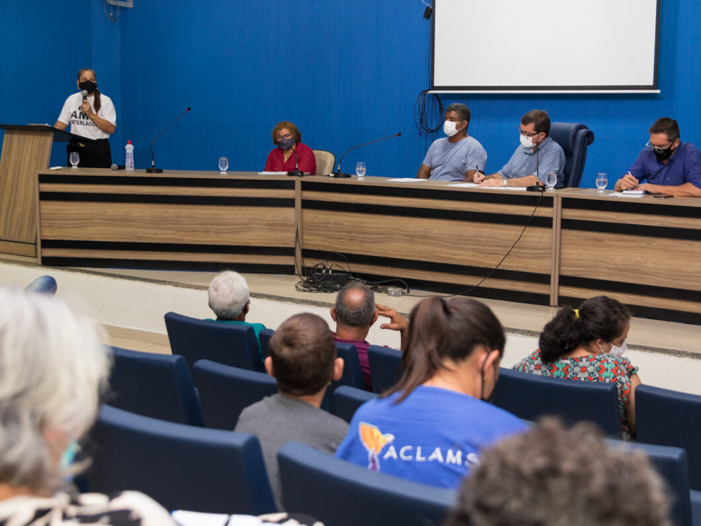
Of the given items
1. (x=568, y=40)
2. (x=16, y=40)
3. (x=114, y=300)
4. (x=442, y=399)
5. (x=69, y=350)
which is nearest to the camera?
(x=69, y=350)

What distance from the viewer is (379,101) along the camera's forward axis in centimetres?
750

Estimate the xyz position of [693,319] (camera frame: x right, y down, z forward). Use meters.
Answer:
(1.85, 0.31, 4.23)

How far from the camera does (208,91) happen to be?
8457mm

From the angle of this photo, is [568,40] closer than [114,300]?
No

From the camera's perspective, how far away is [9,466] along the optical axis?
0.84 meters

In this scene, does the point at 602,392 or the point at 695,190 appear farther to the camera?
the point at 695,190

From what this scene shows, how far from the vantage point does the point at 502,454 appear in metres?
0.62

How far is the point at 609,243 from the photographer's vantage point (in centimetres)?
442

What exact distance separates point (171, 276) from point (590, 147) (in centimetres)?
352

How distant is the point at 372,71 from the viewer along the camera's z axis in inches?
296

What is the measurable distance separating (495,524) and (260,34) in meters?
7.97

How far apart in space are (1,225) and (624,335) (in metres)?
5.06

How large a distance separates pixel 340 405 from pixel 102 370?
1.18m

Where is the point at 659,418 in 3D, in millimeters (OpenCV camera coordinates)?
(836, 421, 2129)

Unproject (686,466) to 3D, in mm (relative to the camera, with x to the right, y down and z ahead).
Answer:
(653, 394, 1524)

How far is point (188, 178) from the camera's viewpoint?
5502mm

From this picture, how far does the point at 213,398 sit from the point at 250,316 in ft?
8.86

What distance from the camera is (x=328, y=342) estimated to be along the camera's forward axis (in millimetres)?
1879

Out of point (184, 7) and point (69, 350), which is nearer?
point (69, 350)

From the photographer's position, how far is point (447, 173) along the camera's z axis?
19.1ft

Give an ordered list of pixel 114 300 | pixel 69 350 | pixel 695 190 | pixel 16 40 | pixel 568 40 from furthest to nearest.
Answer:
pixel 16 40, pixel 568 40, pixel 114 300, pixel 695 190, pixel 69 350

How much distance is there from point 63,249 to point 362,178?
2.22 m
